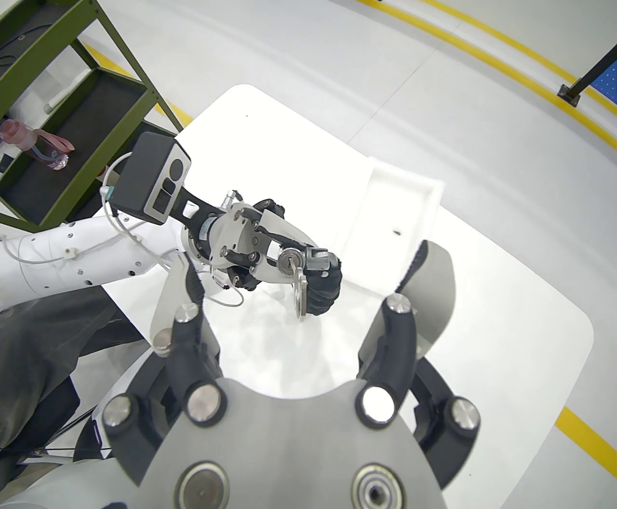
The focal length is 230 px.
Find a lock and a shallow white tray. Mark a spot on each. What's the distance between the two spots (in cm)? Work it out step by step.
Lock: at (290, 261), depth ≈ 19.4 cm
Shallow white tray: at (405, 192), depth ≈ 47.1 cm
Gap in the image plane ≈ 26.4 cm
Depth gap = 47.1 - 19.4 = 27.7 cm
Total distance = √(gap in the image plane² + depth gap²) = √(26.4² + 27.7²) = 38.3 cm
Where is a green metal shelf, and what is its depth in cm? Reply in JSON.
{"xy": [96, 95], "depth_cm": 87.1}
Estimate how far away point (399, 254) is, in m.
0.445
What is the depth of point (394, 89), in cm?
134.9
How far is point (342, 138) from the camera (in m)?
1.275
